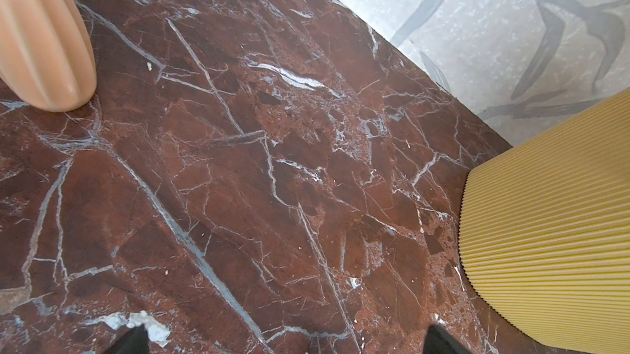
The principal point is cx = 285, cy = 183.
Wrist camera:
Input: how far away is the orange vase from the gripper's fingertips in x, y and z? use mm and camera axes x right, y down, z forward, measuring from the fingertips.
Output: -144, -133, 62
